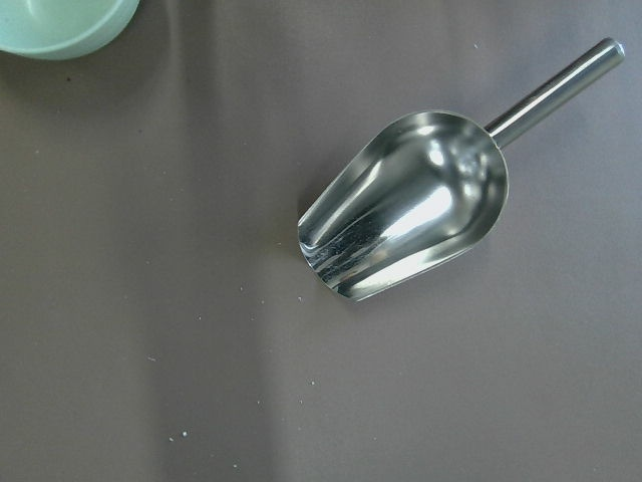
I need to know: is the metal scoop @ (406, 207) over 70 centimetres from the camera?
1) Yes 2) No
2
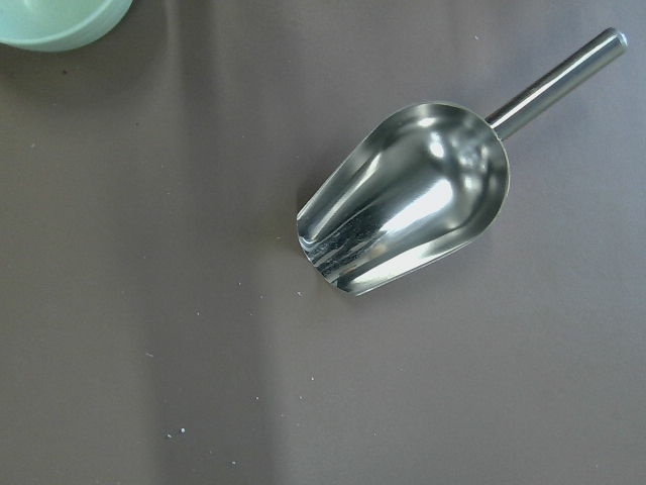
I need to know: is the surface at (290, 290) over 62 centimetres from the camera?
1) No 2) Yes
1
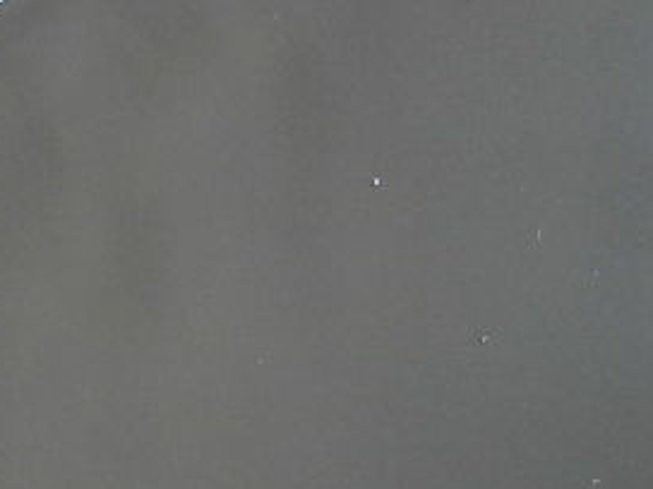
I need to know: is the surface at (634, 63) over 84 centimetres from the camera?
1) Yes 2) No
2
